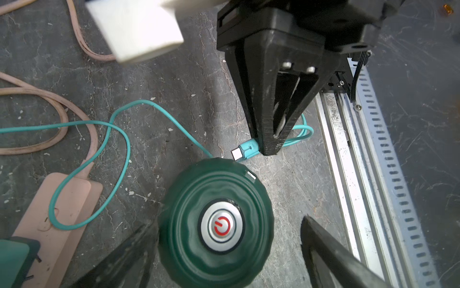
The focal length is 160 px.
distance camera to the pale pink power strip (inches): 6.2
the pale pink power strip horizontal offset from tool tip (inches; positive means left): 5.9
